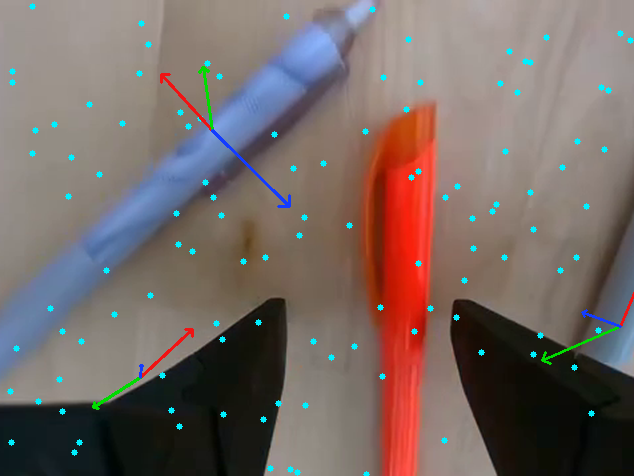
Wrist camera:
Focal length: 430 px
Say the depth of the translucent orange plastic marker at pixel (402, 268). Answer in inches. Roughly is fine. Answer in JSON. {"estimate_in": 4}
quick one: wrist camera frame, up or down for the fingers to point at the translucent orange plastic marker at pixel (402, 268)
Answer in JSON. {"estimate": "up"}
